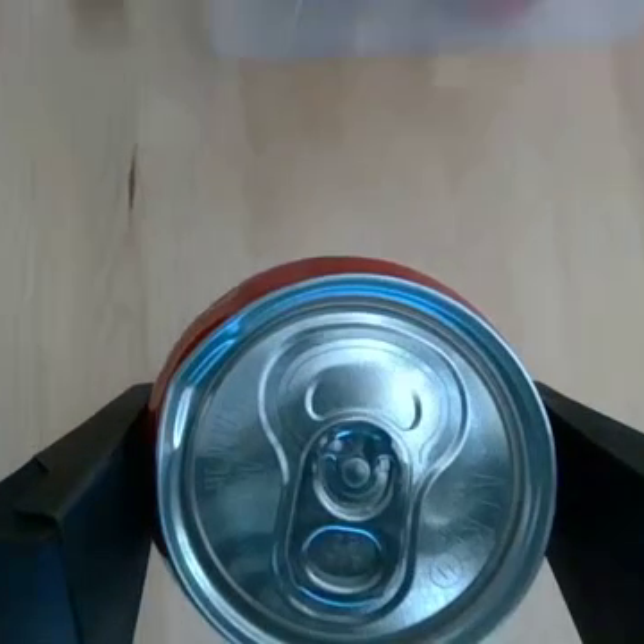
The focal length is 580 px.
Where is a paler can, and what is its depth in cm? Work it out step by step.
Pixel: (356, 482)
Edges: (156, 449), (551, 449)
Apparent size = 551 - 156 = 395 px
Physical size ≈ 5.9 cm
Distance = focal length × physical size / apparent size = 580 × 5.9 / 395 = 8.7 cm
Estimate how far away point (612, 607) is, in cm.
7.9
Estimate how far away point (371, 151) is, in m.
0.270
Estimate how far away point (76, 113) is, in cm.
26.1
